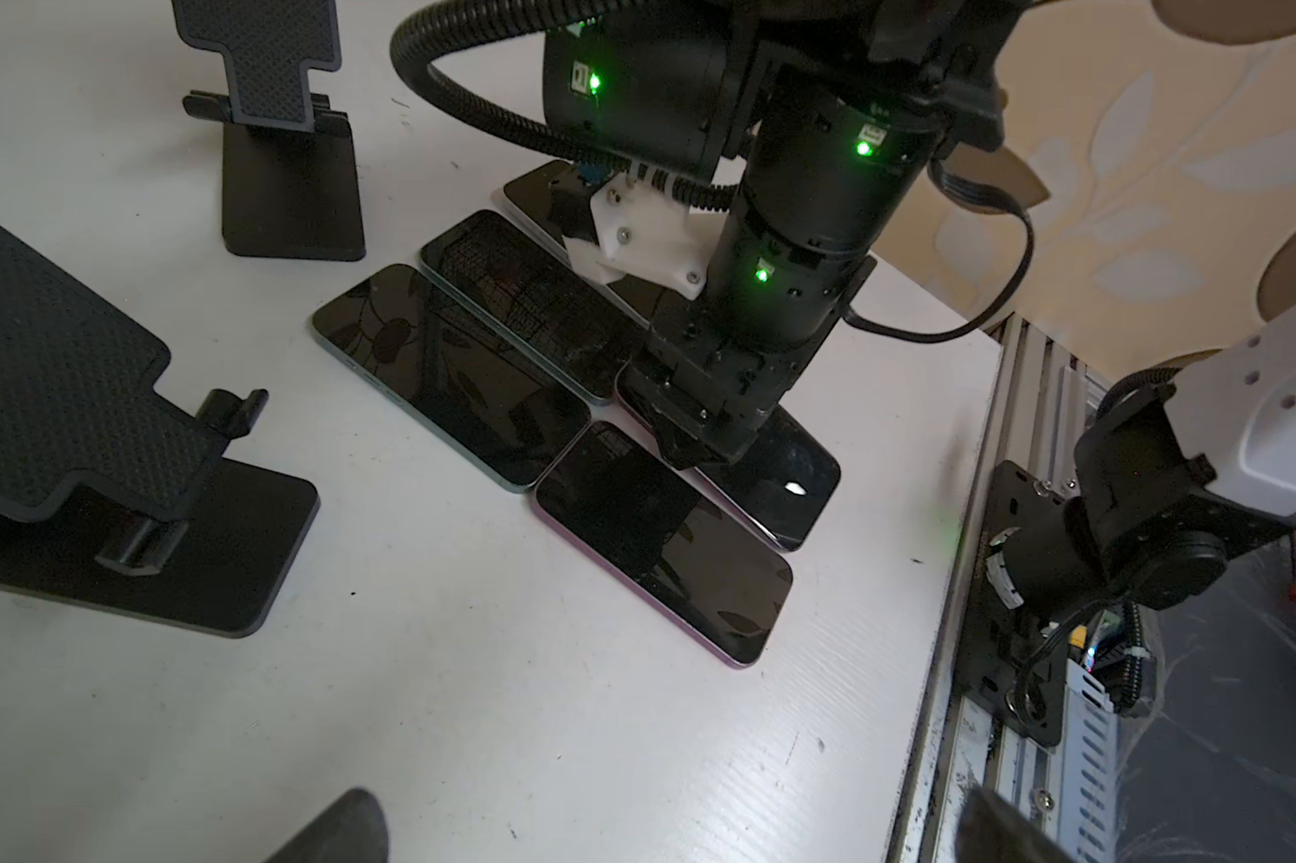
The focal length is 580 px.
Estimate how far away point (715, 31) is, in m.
0.164
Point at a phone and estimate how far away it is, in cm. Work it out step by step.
Location: (400, 330)
Endpoints: (349, 290), (558, 455)
Size in pixels = √((558 − 349)² + (455 − 290)²) = 266 px
Physical size ≈ 14.6 cm
Distance from the camera = focal length × physical size / size in pixels = 580 × 14.6 / 266 = 31.8 cm
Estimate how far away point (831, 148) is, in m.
0.176
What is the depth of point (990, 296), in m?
0.605
